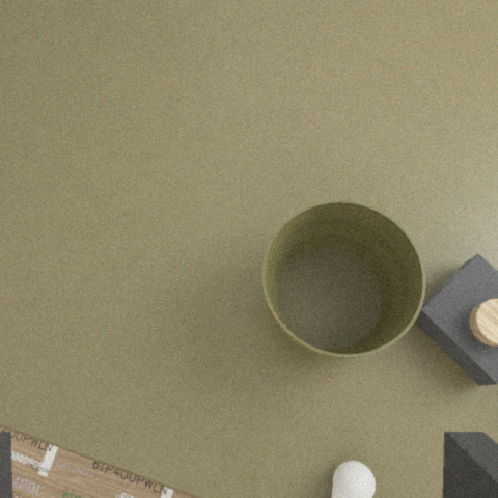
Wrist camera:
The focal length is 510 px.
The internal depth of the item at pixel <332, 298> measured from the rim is 69 mm.
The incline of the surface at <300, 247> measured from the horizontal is 76 degrees.
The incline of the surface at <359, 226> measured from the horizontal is 82 degrees.
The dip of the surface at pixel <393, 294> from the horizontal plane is 78 degrees.
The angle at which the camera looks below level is 73 degrees.
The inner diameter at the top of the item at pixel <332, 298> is 101 mm.
